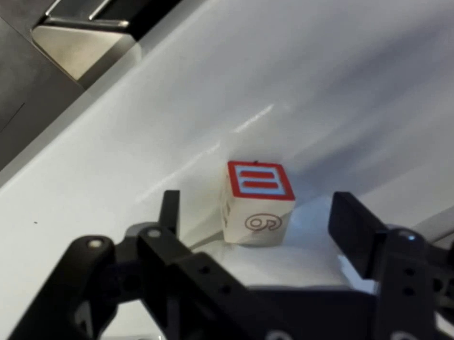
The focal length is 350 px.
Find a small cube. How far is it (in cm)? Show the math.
Pixel: (258, 198)
Edges: (255, 245), (260, 162)
Size in pixels = sqrt((260 - 255)^2 + (245 - 162)^2) = 83 px
Real size ≈ 4.1 cm
Distance from the camera = focal length * real size / size in pixels = 350 * 4.1 / 83 = 17.3 cm
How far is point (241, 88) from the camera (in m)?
0.158
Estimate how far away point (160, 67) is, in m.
0.151
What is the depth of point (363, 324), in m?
0.083
